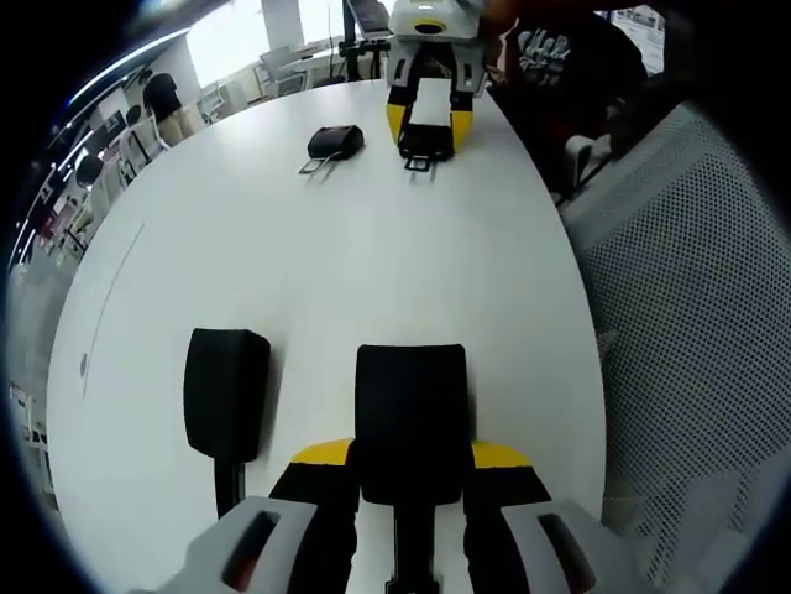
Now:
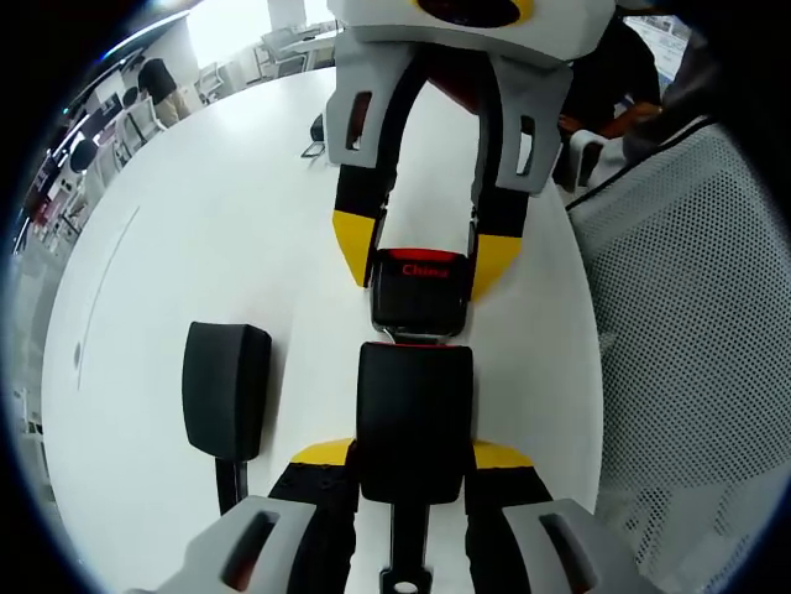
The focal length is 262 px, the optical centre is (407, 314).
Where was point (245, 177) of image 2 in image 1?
[245, 193]
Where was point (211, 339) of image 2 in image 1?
[212, 345]
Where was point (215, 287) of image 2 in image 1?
[218, 297]
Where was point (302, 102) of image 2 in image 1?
[301, 120]
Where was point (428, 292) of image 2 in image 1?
moved
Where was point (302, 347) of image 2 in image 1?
[300, 351]
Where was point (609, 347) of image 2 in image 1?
[608, 343]
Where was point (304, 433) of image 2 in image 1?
[303, 435]
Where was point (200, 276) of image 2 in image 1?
[203, 287]
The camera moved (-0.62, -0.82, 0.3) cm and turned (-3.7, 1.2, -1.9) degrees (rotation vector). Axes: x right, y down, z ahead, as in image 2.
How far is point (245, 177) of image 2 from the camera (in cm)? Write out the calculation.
In image 1: (245, 193)
Lens distortion: too large to triangulate
Depth ≈ 19.9 cm
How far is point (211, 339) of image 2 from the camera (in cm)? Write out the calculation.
In image 1: (212, 345)
Lens distortion: too large to triangulate
Depth ≈ 10.9 cm
